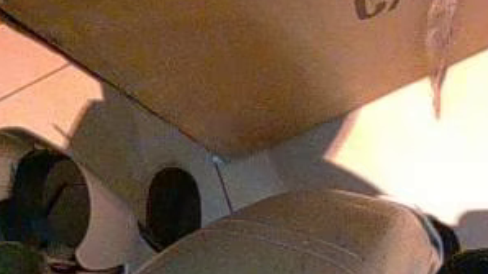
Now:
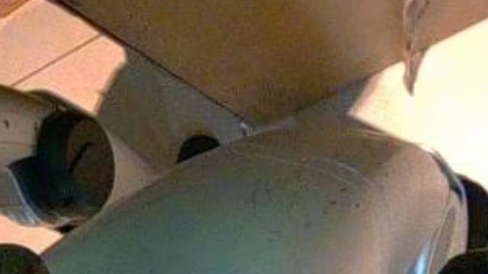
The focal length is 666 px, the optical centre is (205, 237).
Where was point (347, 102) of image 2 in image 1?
[325, 141]
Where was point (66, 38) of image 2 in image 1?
[37, 65]
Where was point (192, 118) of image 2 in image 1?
[165, 152]
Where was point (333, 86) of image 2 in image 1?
[310, 122]
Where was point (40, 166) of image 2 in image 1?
[15, 208]
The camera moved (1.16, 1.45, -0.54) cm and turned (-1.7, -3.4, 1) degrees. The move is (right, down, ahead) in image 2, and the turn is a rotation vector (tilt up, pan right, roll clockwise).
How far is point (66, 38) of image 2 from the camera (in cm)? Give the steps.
In image 1: (37, 65)
Lens distortion: small
Corrected for the turn = (37, 65) rotated by (1.7, 3.4, -1) degrees = (74, 49)
Disparity in y = 49 - 38 = 11 px
Pixels from centre = 49 - 237 = -188 px
Depth = (focal length · move down - pixels from centre · move ahead) / disparity = (666 · 1.45 - (-188) · (-0.54)) / 11 = (965.7 - 101.52) / 11 = 864.18 / 11 = 78.6 cm
